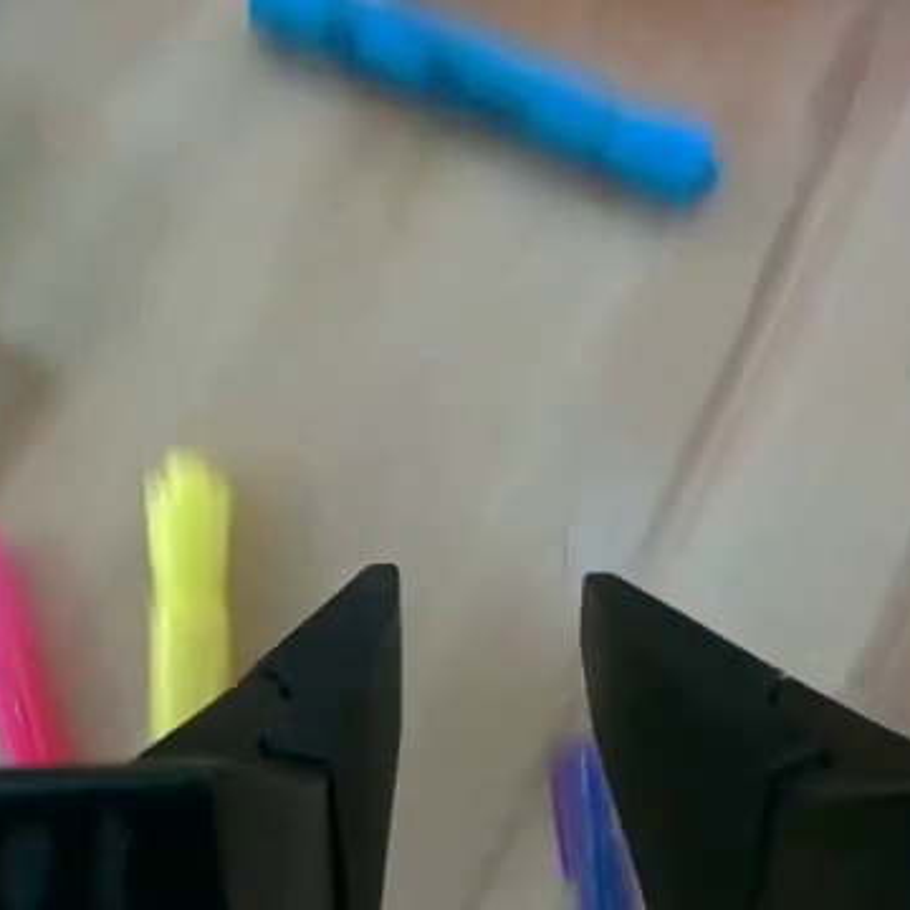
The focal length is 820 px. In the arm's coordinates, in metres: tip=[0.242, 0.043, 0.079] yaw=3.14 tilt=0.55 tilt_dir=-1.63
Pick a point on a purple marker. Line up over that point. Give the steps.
Purple marker: pixel (585, 810)
Spot straight below the gripper: (461, 616)
Offset right in the image: about 0.026 m
Offset up in the image: about -0.041 m
Image right, in the arm's axes = (cos(yaw), sin(yaw)) = (cos(3.14), sin(3.14)) = (-1.000, 0.002)
Image up, in the arm's axes = (-sin(yaw), cos(yaw)) = (-0.002, -1.000)
Move = offset right * image right + offset up * image up = 0.026 * (-1.000, 0.002) + (-0.041) * (-0.002, -1.000) = (-0.026, 0.041) m
New position = tip + move = (0.242, 0.043) + (-0.026, 0.041) = (0.216, 0.084) m
Length of the move = sqrt((-0.026)^2 + 0.041^2) = 0.049 m
Lined up already (within 0.02 m)? 0.049 >= 0.02, so no
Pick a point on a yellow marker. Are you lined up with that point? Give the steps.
Yellow marker: pixel (190, 602)
Spot straight below the gripper: (461, 616)
Offset right in the image: about -0.058 m
Offset up in the image: about 0.003 m
Image right, in the arm's axes = (cos(yaw), sin(yaw)) = (cos(3.14), sin(3.14)) = (-1.000, 0.002)
Image up, in the arm's axes = (-sin(yaw), cos(yaw)) = (-0.002, -1.000)
Move = offset right * image right + offset up * image up = -0.058 * (-1.000, 0.002) + 0.003 * (-0.002, -1.000) = (0.058, -0.003) m
New position = tip + move = (0.242, 0.043) + (0.058, -0.003) = (0.300, 0.040) m
Length of the move = sqrt(0.058^2 + (-0.003)^2) = 0.058 m
Lined up (within 0.02 m)? 0.058 >= 0.02, so no
